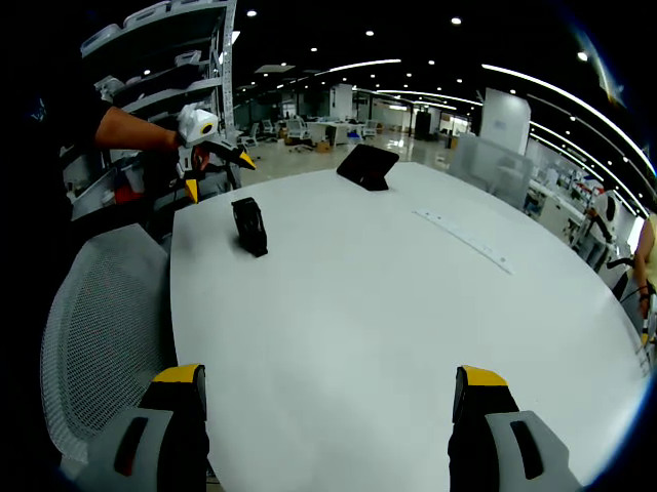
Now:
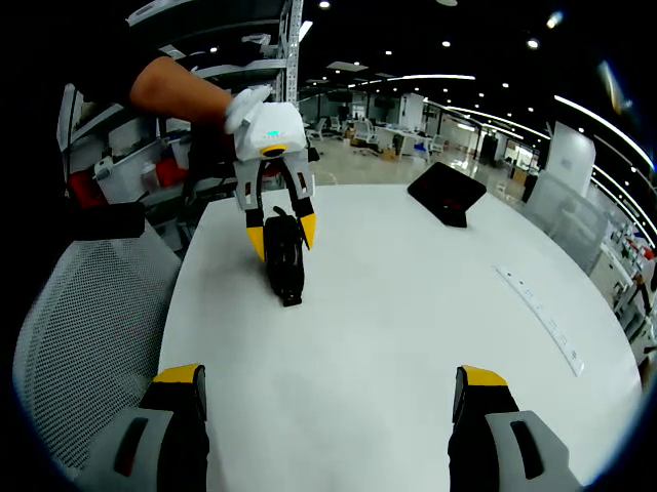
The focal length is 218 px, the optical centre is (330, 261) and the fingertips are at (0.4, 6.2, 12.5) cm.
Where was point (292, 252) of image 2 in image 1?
[255, 218]
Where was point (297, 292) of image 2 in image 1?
[263, 248]
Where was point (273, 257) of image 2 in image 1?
[243, 224]
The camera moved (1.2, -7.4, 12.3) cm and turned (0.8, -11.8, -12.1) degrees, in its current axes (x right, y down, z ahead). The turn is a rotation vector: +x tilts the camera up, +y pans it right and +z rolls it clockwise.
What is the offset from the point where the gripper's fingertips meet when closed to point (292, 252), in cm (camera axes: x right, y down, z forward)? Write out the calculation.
Match in image 1: (255, 218)
Lens distortion: too large to triangulate
Depth ≈ 25.7 cm
Right of the camera = (x - centre x) * depth / focal length = (292 - 330) * 25.7 / 218 = -4.5 cm
Down from the camera = (y - centre y) * depth / focal length = (252 - 261) * 25.7 / 218 = -1.1 cm
Offset = (right, down, depth) - fingertips = (-4.5, -1.1, 25.7) - (0.4, 6.2, 12.5) = (-4.9, -7.3, 13.2) cm
Between the fingers? no
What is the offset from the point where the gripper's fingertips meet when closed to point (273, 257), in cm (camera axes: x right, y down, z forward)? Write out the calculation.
Match in image 1: (243, 224)
Lens distortion: too large to triangulate
Depth ≈ 26.3 cm
Right of the camera ≈ -7.1 cm
Down from the camera ≈ -0.4 cm
Offset = (right, down, depth) - fingertips = (-7.1, -0.4, 26.3) - (0.4, 6.2, 12.5) = (-7.5, -6.6, 13.8) cm
Between the fingers? no
